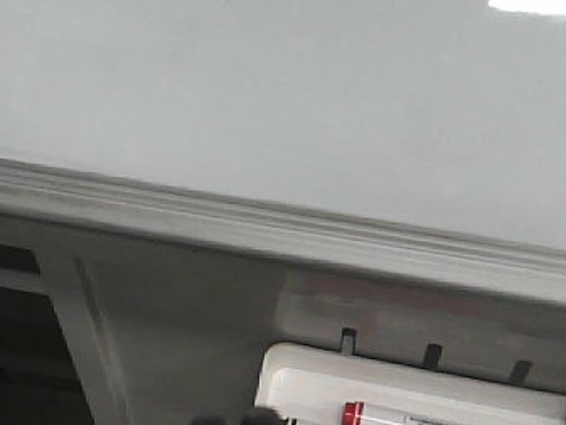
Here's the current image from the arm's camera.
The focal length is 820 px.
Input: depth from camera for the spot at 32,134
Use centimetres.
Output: 28.9 cm.
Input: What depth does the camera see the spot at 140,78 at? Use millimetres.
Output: Somewhere near 277 mm.
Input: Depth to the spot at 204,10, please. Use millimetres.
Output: Maybe 267 mm.
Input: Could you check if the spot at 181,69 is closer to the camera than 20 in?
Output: yes
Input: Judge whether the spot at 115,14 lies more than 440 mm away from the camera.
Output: no
